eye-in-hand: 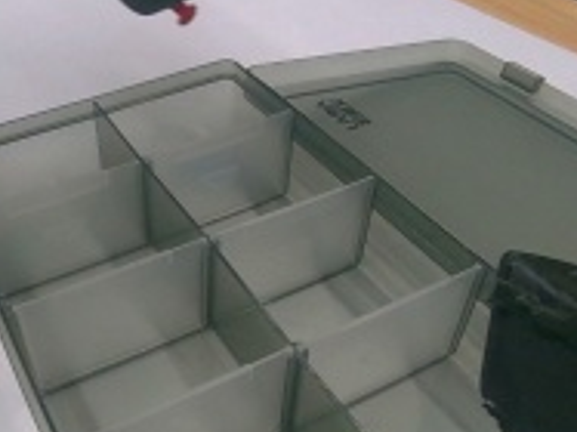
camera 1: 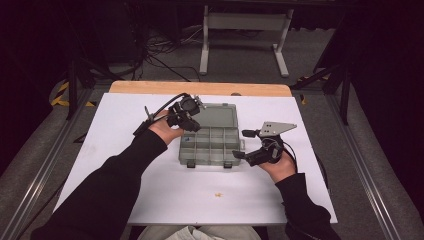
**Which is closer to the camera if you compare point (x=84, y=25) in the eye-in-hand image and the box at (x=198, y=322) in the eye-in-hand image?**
the box at (x=198, y=322) in the eye-in-hand image

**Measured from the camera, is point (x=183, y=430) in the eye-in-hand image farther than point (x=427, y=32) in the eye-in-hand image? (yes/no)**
no

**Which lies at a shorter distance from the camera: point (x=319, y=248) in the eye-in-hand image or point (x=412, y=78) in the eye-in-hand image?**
point (x=319, y=248) in the eye-in-hand image

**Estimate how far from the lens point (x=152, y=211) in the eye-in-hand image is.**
0.243 m

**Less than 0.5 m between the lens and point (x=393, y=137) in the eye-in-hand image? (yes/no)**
yes

